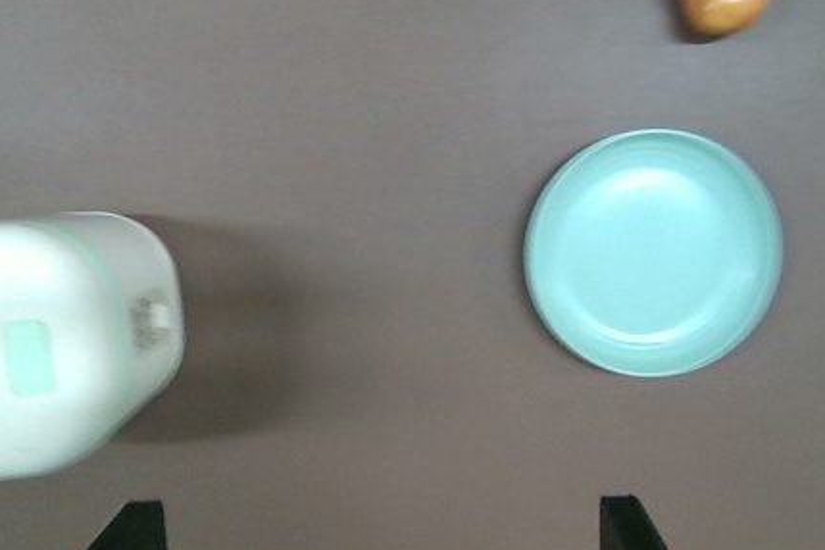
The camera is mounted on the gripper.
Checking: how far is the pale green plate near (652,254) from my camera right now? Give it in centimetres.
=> About 60.4 cm
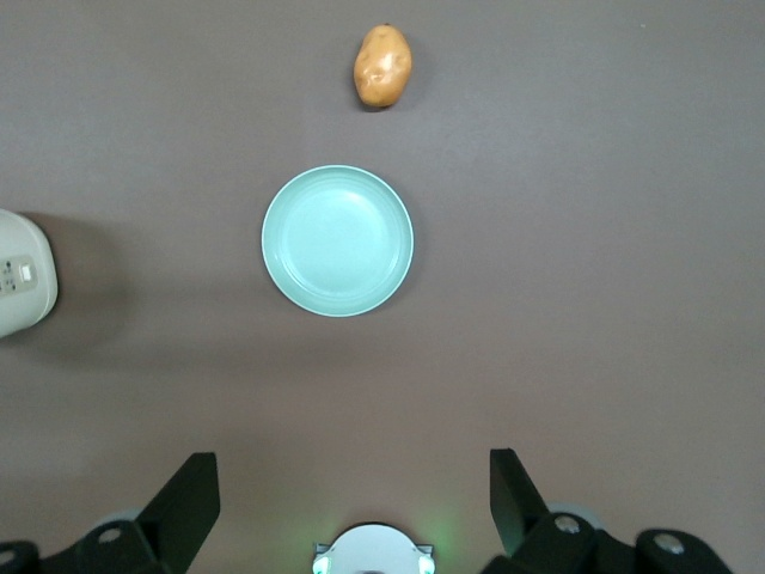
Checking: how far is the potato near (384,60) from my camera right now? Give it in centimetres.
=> About 53.5 cm
